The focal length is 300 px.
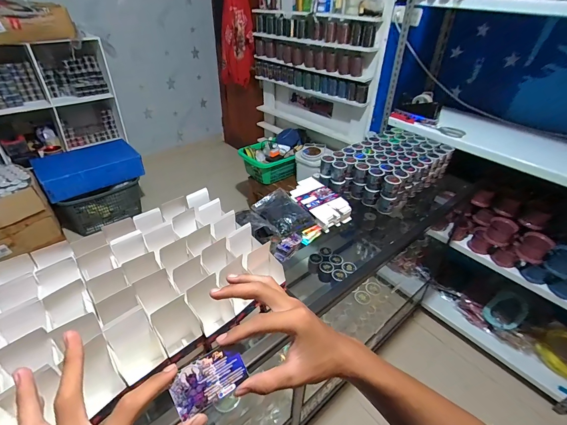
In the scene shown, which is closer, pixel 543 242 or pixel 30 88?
pixel 543 242

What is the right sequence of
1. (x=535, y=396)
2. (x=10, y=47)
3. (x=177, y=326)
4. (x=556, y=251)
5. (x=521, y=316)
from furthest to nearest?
(x=10, y=47), (x=521, y=316), (x=535, y=396), (x=556, y=251), (x=177, y=326)

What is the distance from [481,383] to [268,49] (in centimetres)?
255.0

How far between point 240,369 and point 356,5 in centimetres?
204.2

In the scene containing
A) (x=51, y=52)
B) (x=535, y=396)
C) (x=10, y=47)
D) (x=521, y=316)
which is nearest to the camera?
(x=535, y=396)

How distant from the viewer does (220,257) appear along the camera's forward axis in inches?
27.95

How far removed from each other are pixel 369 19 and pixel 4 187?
7.655ft

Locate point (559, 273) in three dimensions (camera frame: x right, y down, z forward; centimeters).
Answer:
(111.1, 24.6, 119.6)

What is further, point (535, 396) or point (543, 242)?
point (535, 396)

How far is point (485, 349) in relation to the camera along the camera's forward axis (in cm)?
157.4

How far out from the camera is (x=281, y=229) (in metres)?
0.926

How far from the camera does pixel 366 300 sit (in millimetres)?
1036

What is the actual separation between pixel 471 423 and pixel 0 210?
227.7 centimetres

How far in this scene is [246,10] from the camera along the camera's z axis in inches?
94.71

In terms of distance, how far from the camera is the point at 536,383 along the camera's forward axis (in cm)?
144.8

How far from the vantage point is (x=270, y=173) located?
6.948 feet

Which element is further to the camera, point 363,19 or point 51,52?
point 51,52

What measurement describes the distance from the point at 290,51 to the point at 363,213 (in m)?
1.485

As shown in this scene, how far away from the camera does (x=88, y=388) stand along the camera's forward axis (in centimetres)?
56.1

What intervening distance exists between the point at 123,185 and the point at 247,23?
1.631m

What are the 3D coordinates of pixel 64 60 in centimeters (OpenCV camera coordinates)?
(-160.9, -111.8, 218.2)

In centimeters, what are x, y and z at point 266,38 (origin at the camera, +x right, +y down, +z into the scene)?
(-13.4, -134.5, 228.9)

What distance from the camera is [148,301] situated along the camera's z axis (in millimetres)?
603
